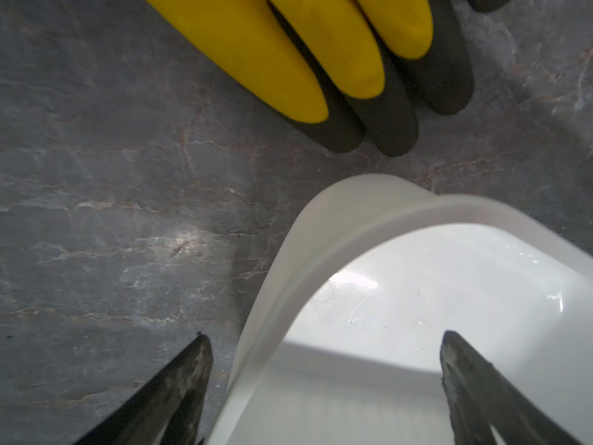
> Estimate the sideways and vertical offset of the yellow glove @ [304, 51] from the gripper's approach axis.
The gripper should go 0.006 m left and 0.096 m up.
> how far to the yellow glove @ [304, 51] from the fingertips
It measures 0.101 m.
